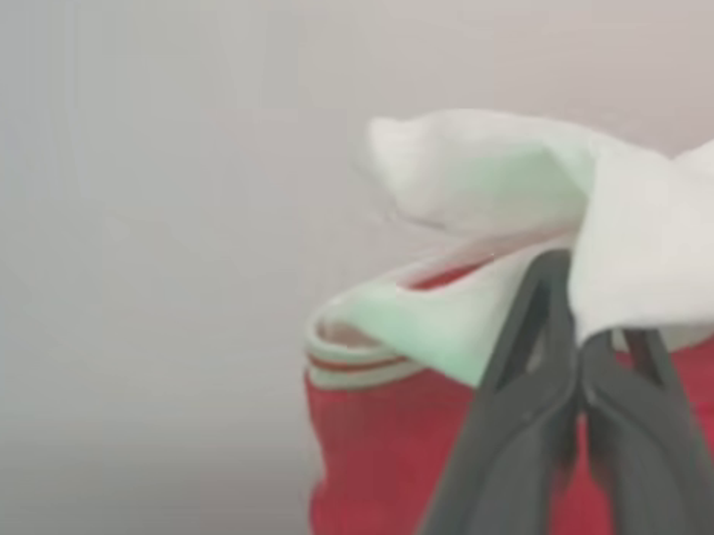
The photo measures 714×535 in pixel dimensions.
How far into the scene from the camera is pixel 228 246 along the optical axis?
1.334 ft

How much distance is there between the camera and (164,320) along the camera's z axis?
16.77 inches

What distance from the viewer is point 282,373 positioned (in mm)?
453

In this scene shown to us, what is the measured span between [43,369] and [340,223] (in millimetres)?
161

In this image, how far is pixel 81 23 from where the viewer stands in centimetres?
34.3

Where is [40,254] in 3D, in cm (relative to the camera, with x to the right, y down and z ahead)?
(-14.0, -0.7, 40.0)

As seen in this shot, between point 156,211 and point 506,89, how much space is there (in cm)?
17.7

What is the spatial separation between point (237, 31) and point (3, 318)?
0.180 m

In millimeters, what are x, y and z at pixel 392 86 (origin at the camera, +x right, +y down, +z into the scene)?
(17, -88, 369)

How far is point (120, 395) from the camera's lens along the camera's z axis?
449 millimetres

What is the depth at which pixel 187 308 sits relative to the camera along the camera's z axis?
0.424m

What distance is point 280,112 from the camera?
14.62 inches

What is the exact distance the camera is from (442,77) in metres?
0.368

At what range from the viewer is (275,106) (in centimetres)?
36.9

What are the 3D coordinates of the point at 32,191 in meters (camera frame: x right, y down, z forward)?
(-0.138, -0.035, 0.382)
